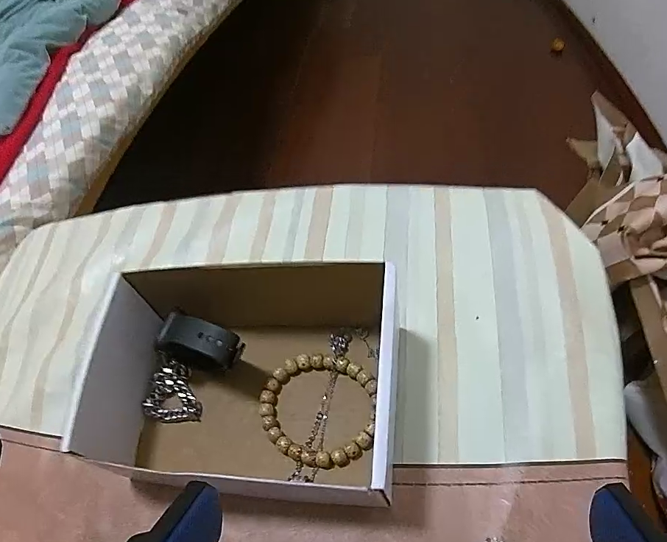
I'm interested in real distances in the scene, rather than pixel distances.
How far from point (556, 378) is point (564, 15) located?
1.839m

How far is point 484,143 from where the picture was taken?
105.1cm

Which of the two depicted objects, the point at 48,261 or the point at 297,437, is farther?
the point at 48,261

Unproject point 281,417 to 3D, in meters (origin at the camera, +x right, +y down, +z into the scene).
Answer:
(-0.033, 0.087, 0.265)

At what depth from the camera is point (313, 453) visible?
245 millimetres

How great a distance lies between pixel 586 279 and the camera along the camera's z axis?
0.278 meters

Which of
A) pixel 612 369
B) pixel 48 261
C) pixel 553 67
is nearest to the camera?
pixel 612 369

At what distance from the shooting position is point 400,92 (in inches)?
48.16

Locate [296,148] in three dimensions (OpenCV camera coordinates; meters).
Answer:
(-0.100, -0.313, 1.128)

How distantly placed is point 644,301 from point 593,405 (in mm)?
355

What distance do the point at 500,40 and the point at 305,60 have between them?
0.672 m

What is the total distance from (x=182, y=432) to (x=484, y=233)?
9.85 inches

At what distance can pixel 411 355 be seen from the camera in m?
0.276

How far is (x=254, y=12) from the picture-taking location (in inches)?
71.80

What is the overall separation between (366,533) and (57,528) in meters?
0.227

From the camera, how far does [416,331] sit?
0.285 m

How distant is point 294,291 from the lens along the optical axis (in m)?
0.265

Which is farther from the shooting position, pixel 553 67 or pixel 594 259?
pixel 553 67

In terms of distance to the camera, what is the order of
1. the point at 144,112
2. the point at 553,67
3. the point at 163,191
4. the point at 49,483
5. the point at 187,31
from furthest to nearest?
the point at 553,67 > the point at 163,191 > the point at 187,31 > the point at 144,112 > the point at 49,483

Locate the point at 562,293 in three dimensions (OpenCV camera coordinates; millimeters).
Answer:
(152, 11, 275)

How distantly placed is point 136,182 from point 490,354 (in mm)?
1154

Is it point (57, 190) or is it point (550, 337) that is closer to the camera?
point (550, 337)

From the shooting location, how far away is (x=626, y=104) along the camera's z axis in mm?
1066
